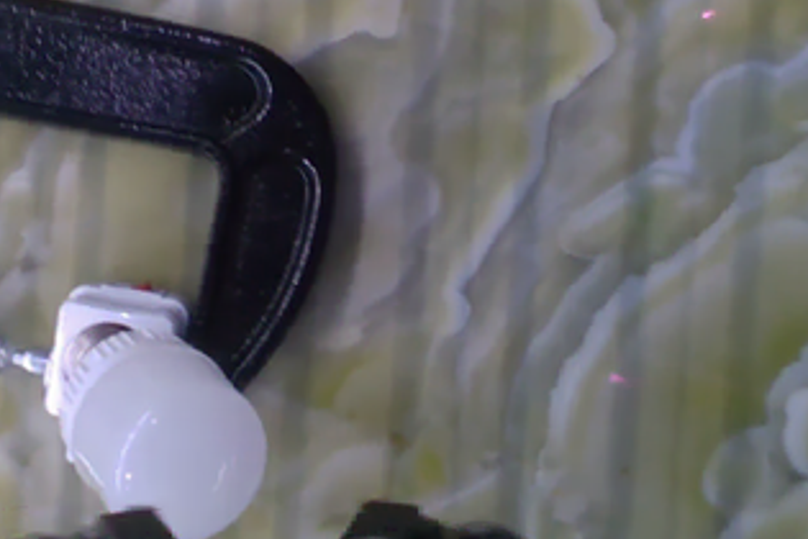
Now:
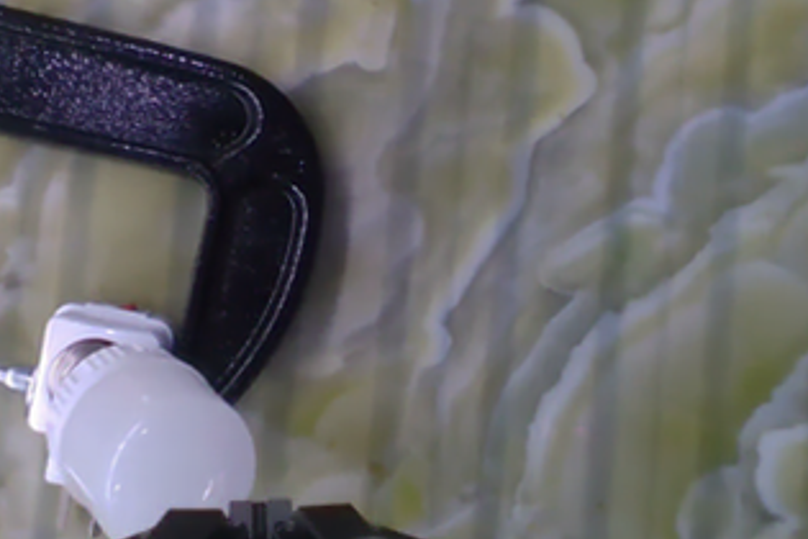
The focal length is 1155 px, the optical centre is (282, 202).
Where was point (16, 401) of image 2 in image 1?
[34, 384]
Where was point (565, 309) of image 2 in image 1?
[586, 273]
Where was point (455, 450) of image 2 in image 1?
[477, 419]
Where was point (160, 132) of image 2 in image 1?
[169, 111]
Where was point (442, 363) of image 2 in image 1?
[462, 331]
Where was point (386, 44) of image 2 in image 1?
[396, 11]
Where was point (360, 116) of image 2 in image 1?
[371, 85]
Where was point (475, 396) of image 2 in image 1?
[497, 364]
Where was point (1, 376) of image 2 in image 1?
[18, 359]
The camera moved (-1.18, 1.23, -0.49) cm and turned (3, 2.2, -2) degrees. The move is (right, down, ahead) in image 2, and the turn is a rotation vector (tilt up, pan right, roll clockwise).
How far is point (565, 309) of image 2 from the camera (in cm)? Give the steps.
Same point in image 1: (586, 273)
Lens distortion: small
Corrected for the turn = (586, 273) rotated by (-3, -2.2, 2) degrees = (537, 343)
Shift in y = 343 - 309 = 34 px
Pixels from centre = 343 - 202 = 141 px
Depth = (focal length * move down - pixels from centre * move ahead) / shift = (1155 * 1.23 - 141 * (-0.49)) / 34 = (1420.65 - (-69.09)) / 34 = 1489.74 / 34 = 43.8 cm
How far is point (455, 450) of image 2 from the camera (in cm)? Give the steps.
Same point in image 1: (477, 419)
Lens distortion: small
Corrected for the turn = (477, 419) rotated by (-3, -2.2, 2) degrees = (425, 487)
Shift in y = 487 - 450 = 37 px
Pixels from centre = 487 - 202 = 285 px
Depth = (focal length * move down - pixels from centre * move ahead) / shift = (1155 * 1.23 - 285 * (-0.49)) / 37 = (1420.65 - (-139.65)) / 37 = 1560.3 / 37 = 42.2 cm
